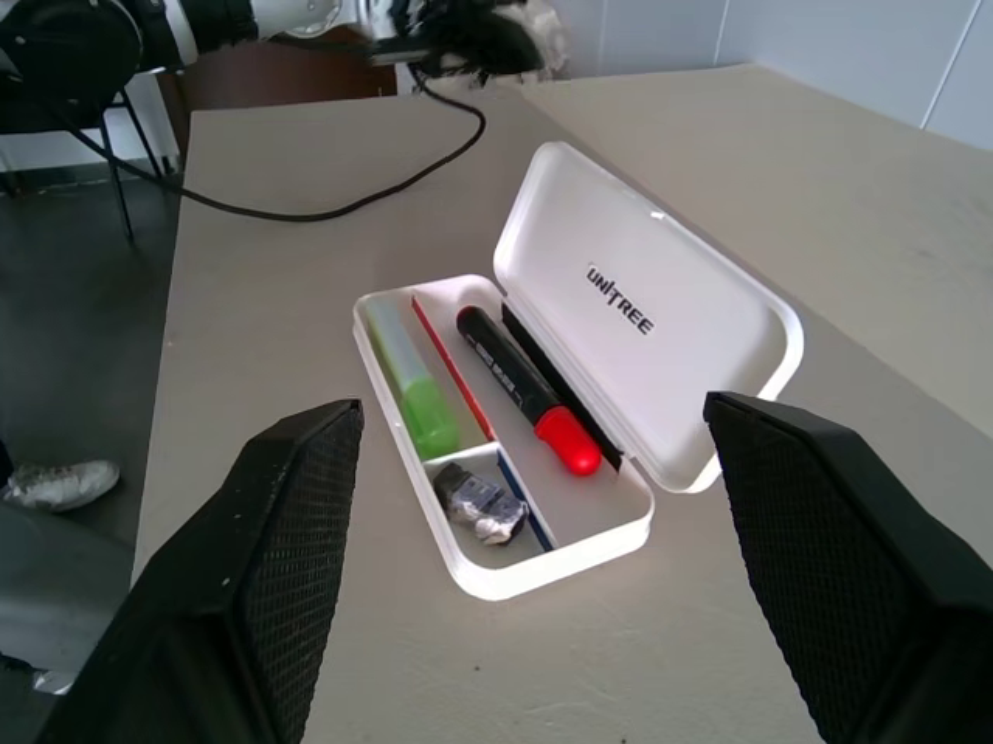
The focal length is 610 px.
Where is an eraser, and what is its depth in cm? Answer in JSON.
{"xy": [480, 509], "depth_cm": 24.9}
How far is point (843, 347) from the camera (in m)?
0.361
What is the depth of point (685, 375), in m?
0.251
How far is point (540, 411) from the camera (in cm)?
29.4
